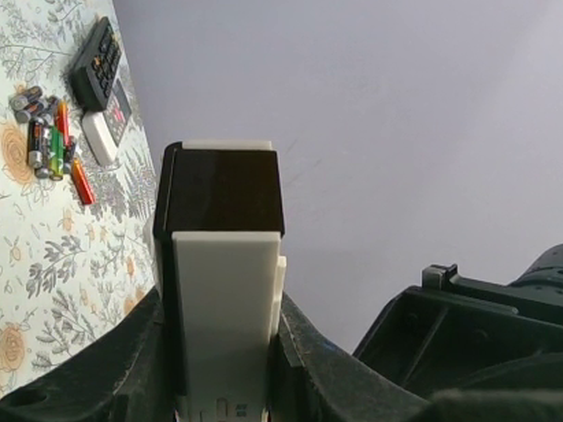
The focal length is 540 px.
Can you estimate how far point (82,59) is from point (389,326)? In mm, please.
~411 mm

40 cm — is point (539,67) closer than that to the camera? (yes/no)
no

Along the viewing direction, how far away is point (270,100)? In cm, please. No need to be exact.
78 cm or so.

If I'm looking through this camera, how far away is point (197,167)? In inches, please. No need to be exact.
4 in, roughly.

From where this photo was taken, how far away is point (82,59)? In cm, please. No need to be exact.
51 cm.

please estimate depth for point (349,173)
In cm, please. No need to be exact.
Close to 80 cm.

